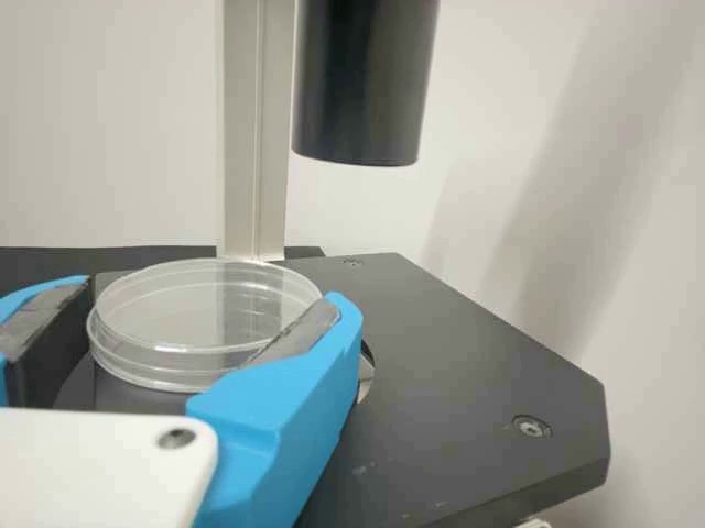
the dark condenser tube @ (358, 77) range from camera:
144 millimetres
point (170, 218) camera distance:
823 millimetres
point (192, 124) depth (from camera):
771 millimetres
front-most of point (507, 175), point (462, 502):
Point (462, 502)
further back: point (208, 188) or point (627, 329):
Point (208, 188)
